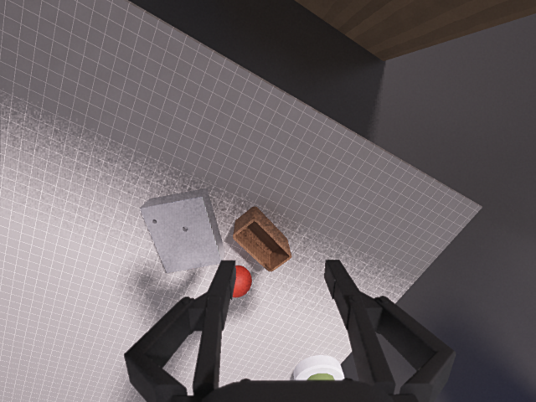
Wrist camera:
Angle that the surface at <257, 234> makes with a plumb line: 90°
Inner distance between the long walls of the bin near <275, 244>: 3.2 centimeters
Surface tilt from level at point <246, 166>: 0°
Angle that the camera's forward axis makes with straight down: 23°
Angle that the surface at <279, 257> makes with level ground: 90°
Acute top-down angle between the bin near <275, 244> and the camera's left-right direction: 50°
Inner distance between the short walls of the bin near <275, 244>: 6.8 centimeters
